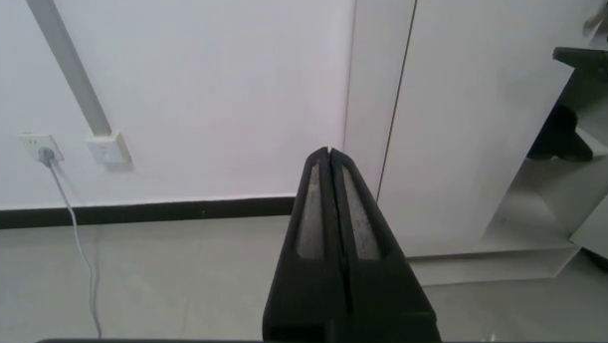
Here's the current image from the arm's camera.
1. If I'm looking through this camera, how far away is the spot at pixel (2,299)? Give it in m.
0.669 meters
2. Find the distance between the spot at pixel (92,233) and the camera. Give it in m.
0.779 meters
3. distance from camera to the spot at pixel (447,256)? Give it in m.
0.746 meters
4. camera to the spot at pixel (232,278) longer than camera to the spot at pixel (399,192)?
Yes
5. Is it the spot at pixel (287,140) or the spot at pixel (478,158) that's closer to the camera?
The spot at pixel (478,158)
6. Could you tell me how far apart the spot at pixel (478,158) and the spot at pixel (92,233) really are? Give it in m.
0.851 meters
